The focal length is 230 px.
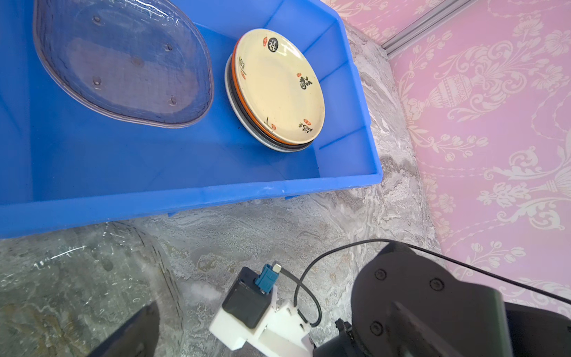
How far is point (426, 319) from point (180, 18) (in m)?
0.324

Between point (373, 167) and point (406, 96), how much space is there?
56.4 centimetres

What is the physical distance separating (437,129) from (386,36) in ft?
1.018

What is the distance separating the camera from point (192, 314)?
0.713 ft

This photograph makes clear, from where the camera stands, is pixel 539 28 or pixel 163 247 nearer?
pixel 163 247

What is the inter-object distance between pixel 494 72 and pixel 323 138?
1.815 ft

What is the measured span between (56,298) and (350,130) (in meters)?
0.351

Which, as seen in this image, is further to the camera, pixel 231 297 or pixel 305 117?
pixel 305 117

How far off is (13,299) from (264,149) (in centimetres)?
25.9

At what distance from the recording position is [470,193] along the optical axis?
2.152ft

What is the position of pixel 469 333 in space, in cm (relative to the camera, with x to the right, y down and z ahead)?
(8.2, 6.5, 10.8)

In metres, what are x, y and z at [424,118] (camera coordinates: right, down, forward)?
(0.416, -0.169, 0.731)

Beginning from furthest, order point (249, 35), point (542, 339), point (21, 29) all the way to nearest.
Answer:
point (249, 35)
point (21, 29)
point (542, 339)

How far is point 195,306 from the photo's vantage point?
22.1cm

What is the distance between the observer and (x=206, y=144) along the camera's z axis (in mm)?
265

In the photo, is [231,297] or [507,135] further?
[507,135]

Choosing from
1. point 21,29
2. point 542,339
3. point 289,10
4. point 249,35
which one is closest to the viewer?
point 542,339

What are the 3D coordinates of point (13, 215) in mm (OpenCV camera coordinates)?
(-118, 15, 94)

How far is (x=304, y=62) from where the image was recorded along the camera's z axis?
0.356 m

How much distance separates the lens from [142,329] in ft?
0.264

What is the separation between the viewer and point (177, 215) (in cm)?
23.0

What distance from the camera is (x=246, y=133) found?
1.007 ft

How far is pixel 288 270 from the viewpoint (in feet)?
0.994
